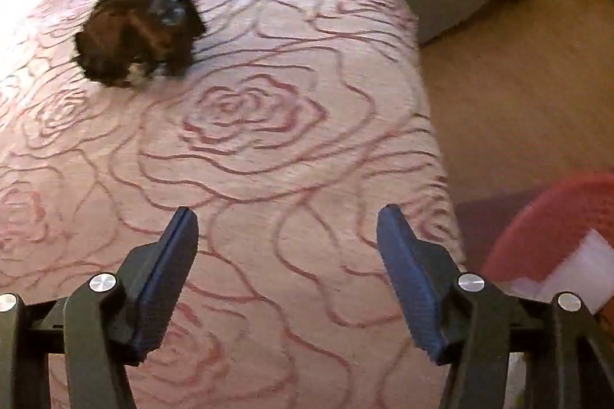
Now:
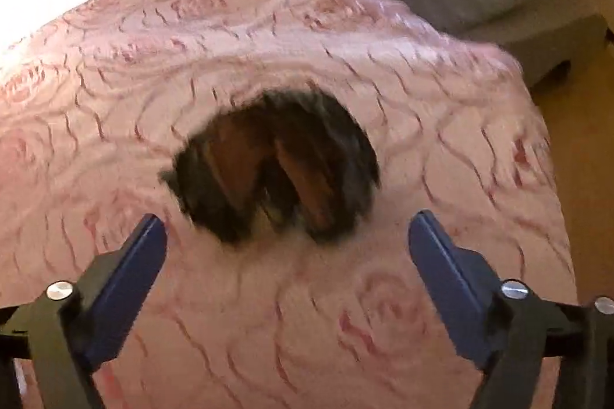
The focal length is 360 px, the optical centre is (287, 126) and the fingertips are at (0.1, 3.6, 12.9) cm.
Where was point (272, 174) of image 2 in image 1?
[130, 32]
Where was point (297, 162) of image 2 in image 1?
[145, 20]
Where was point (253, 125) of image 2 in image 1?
[113, 5]
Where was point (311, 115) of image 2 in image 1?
out of view
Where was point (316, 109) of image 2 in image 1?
out of view
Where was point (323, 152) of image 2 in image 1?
[152, 5]
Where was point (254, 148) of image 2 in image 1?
[115, 17]
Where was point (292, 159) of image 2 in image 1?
[141, 19]
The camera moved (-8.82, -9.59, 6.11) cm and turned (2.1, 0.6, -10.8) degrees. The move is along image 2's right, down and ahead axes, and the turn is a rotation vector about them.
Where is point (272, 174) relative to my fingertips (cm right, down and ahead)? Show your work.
Match in image 1: (130, 32)
Lens distortion: too large to triangulate
Depth by eye ~ 15.7 cm
Right of the camera = (x - centre x) * depth / focal length = (272 - 287) * 15.7 / 360 = -0.7 cm
Down from the camera = (y - centre y) * depth / focal length = (174 - 126) * 15.7 / 360 = 2.1 cm
From the fingertips = (right, down, depth) - fingertips = (-0.7, 2.1, 15.7) - (0.1, 3.6, 12.9) = (-0.8, -1.5, 2.8) cm
Between the fingers? no
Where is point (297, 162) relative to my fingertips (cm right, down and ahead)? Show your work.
Match in image 1: (145, 20)
Lens distortion: too large to triangulate
Depth by eye ~ 15.5 cm
Right of the camera = (x - centre x) * depth / focal length = (297 - 287) * 15.5 / 360 = 0.4 cm
Down from the camera = (y - centre y) * depth / focal length = (162 - 126) * 15.5 / 360 = 1.6 cm
From the fingertips = (right, down, depth) - fingertips = (0.4, 1.6, 15.5) - (0.1, 3.6, 12.9) = (0.3, -2.0, 2.6) cm
Between the fingers? no
